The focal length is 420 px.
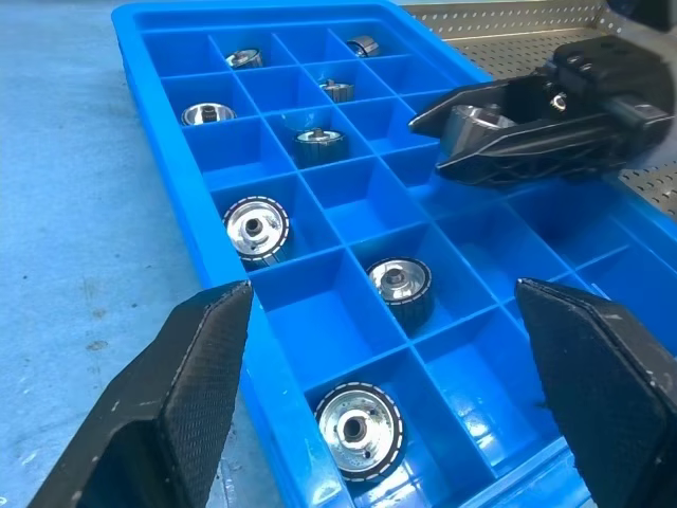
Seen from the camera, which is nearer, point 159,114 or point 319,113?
point 159,114

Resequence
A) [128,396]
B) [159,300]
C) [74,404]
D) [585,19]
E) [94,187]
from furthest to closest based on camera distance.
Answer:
[585,19]
[94,187]
[159,300]
[74,404]
[128,396]

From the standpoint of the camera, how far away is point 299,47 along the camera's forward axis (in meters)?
0.340

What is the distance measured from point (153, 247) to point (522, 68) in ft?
1.515

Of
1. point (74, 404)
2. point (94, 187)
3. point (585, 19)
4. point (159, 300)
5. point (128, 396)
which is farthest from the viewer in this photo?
point (585, 19)

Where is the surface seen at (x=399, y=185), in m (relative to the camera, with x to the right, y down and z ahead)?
(0.035, -0.042, 0.236)

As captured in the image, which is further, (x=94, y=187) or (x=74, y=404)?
(x=94, y=187)

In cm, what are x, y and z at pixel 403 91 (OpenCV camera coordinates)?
(5.5, -14.3, 35.1)

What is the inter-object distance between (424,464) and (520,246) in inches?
5.14

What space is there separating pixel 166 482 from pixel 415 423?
135 mm

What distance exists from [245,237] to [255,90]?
0.462 ft

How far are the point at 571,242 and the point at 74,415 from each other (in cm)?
28.1

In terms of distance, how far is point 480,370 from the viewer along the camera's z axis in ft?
0.653

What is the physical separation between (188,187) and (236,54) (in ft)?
0.608

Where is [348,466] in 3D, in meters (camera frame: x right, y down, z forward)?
(0.004, 0.076, 0.151)

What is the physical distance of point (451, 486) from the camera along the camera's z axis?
16.5cm

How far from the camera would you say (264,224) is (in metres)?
0.213

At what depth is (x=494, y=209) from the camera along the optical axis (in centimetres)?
24.2

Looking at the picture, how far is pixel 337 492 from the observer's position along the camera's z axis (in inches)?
4.50

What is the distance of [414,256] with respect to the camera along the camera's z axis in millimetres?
233

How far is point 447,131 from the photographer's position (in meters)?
0.211

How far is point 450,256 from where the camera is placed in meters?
0.214

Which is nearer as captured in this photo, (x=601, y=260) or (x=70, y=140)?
(x=601, y=260)
